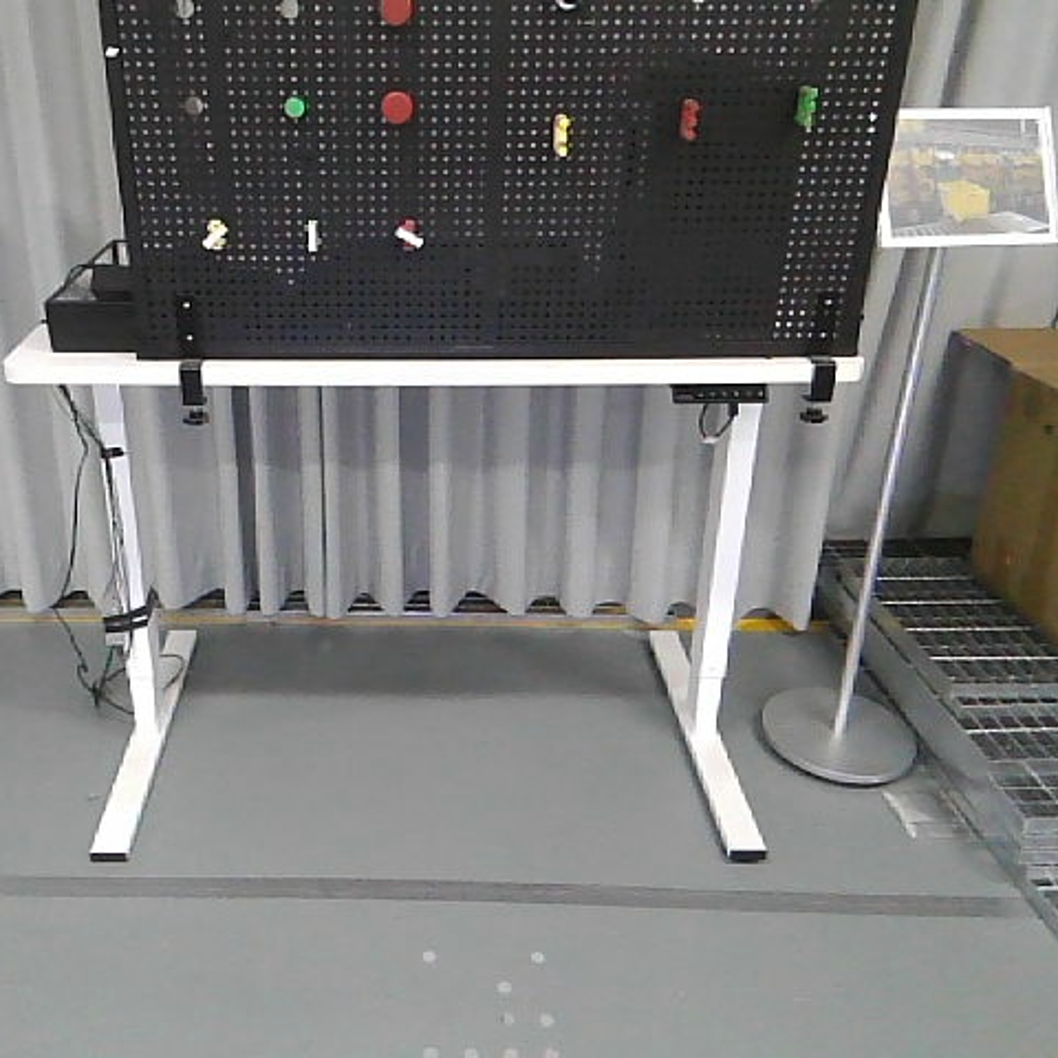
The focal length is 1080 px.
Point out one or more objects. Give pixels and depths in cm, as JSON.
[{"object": "green toggle knob", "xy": [807, 95], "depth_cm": 133.9}, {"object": "black perforated pegboard panel", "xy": [329, 179], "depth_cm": 137.3}, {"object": "black power cables", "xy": [122, 602], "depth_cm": 190.9}, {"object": "cardboard box", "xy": [1030, 404], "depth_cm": 200.7}, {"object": "red toggle knob", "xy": [691, 109], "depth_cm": 134.8}, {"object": "sign stand with photo", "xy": [957, 175], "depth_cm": 164.4}]
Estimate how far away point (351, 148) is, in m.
1.382
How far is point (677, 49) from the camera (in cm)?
133.2
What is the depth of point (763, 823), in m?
1.889
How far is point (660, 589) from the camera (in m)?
2.348
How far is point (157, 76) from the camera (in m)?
1.346
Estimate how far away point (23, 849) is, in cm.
185.4
